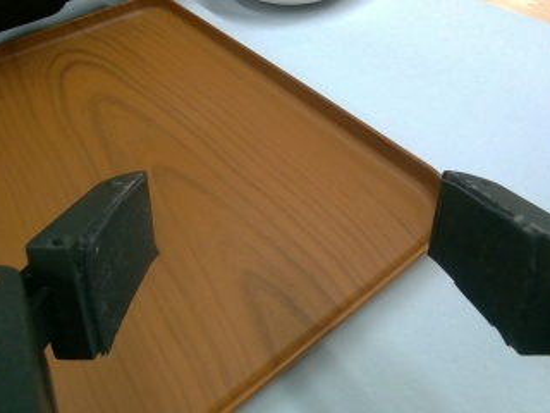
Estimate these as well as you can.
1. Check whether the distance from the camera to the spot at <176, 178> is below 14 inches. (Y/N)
Y.
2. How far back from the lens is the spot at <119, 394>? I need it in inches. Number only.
6.2
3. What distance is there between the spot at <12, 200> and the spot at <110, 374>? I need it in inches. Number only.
5.4
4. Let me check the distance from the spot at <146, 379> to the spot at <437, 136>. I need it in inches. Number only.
8.7
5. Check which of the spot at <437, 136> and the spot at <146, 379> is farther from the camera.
spot at <437, 136>
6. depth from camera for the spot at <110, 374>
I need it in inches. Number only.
6.4
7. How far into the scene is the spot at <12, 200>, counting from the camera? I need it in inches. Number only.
9.1
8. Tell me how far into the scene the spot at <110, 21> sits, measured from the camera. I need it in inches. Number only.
14.7
